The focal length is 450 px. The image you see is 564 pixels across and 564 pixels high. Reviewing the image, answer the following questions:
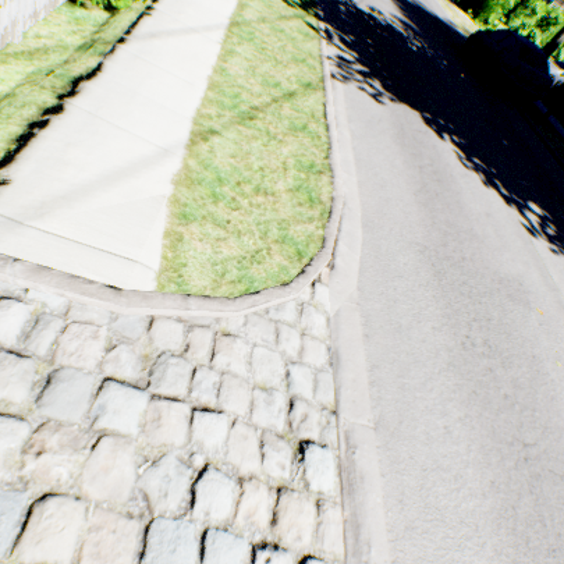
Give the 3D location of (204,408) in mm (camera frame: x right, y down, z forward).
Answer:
(-536, 858, 2952)

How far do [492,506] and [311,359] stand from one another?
193 centimetres

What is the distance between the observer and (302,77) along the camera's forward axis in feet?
26.0

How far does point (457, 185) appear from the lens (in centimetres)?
867

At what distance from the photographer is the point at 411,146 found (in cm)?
880

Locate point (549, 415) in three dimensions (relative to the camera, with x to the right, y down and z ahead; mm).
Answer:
(2938, 1493, 5206)

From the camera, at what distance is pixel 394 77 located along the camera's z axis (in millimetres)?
11599

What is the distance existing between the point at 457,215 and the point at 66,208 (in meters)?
6.34

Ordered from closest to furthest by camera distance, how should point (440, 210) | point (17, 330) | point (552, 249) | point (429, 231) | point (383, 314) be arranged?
point (17, 330) < point (383, 314) < point (429, 231) < point (440, 210) < point (552, 249)

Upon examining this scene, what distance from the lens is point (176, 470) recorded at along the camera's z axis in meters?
2.60

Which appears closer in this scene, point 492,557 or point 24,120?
point 492,557

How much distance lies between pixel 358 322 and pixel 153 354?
7.24 feet

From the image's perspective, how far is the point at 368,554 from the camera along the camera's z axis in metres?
2.93

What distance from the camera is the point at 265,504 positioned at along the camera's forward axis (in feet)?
9.08

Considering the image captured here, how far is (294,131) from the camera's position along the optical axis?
635cm

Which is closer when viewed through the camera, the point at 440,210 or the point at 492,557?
the point at 492,557

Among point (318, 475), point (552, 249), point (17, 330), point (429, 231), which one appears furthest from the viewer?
point (552, 249)

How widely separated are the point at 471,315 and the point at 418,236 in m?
1.36

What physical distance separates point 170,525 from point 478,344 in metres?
4.20

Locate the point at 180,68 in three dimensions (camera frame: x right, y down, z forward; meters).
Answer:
(-1.35, -2.79, 5.82)

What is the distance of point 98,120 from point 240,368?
2830 millimetres

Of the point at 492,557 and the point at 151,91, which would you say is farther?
the point at 151,91

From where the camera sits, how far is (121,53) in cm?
530
